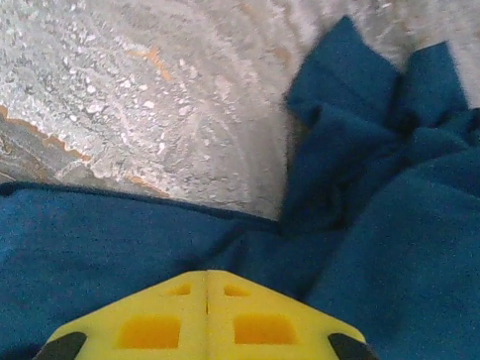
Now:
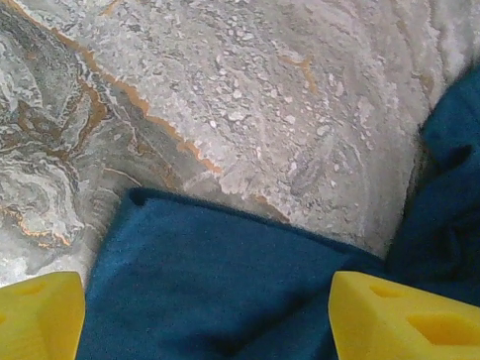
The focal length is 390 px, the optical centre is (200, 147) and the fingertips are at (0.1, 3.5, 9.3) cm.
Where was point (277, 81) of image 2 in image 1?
[128, 73]
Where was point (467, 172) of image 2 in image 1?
[328, 130]
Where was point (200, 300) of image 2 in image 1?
[91, 275]
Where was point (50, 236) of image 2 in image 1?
out of view
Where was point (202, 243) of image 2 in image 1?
[82, 224]
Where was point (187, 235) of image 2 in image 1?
[64, 218]
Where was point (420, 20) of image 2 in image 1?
[261, 0]
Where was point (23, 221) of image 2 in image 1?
out of view
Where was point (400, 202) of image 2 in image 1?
[281, 167]
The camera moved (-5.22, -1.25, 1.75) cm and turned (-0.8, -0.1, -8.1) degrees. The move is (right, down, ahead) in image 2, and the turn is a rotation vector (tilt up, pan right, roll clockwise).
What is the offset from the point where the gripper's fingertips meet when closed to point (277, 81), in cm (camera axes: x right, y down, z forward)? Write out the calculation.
Match in image 1: (128, 73)
Lens distortion: small
Without the rotation = (128, 73) rotated by (0.8, 0.1, 8.1) degrees = (140, 58)
Shift in x = 140 − 277 = -137 px
Pixels from centre = 140 − 200 = -60 px
Depth = (focal length × move right − pixels from centre × move ahead) ÷ shift = (390 × (-5.22) − (-60) × 1.75) ÷ (-137) = (-2035.8 − (-105)) ÷ (-137) = -1930.8 ÷ (-137) = 14.1 cm
Right of the camera = (x − centre x) × depth ÷ focal length = (277 − 200) × 14.1 ÷ 390 = 2.8 cm
Down from the camera = (y − centre y) × depth ÷ focal length = (81 − 147) × 14.1 ÷ 390 = -2.4 cm
From the fingertips = (right, down, depth) − fingertips = (2.8, -2.4, 14.1) − (0.1, 3.5, 9.3) = (2.7, -5.9, 4.8) cm
Between the fingers? no
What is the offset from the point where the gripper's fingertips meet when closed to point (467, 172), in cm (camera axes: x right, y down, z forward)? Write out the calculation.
Match in image 1: (328, 130)
Lens distortion: small
Without the rotation = (328, 130) rotated by (0.8, 0.1, 8.1) degrees = (330, 143)
Shift in x = 330 − 467 = -137 px
Pixels from centre = 330 − 200 = 130 px
Depth = (focal length × move right − pixels from centre × move ahead) ÷ shift = (390 × (-5.22) − 130 × 1.75) ÷ (-137) = (-2035.8 − 227.5) ÷ (-137) = -2263.3 ÷ (-137) = 16.5 cm
Right of the camera = (x − centre x) × depth ÷ focal length = (467 − 200) × 16.5 ÷ 390 = 11.3 cm
Down from the camera = (y − centre y) × depth ÷ focal length = (172 − 147) × 16.5 ÷ 390 = 1.1 cm
From the fingertips = (right, down, depth) − fingertips = (11.3, 1.1, 16.5) − (0.1, 3.5, 9.3) = (11.2, -2.4, 7.2) cm
Between the fingers? no
